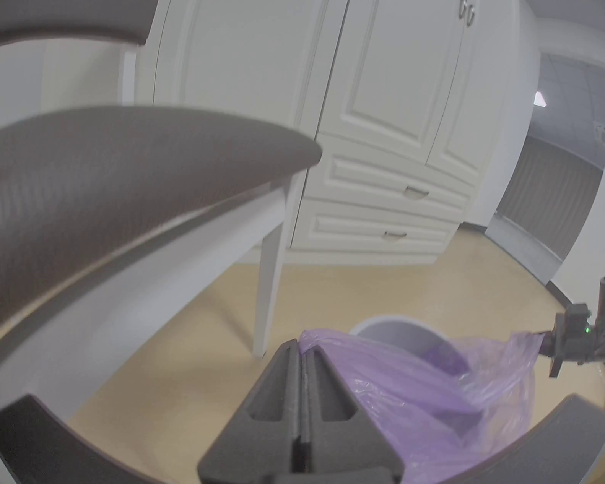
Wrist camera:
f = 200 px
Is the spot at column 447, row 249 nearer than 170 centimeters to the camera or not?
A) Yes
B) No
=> A
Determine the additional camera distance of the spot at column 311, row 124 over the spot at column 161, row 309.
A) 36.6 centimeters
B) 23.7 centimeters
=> A
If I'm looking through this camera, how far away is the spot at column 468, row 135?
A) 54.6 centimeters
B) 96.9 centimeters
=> A
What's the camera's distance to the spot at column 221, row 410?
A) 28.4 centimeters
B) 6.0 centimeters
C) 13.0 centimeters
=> A
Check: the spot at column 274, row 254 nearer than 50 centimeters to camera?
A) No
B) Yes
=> B
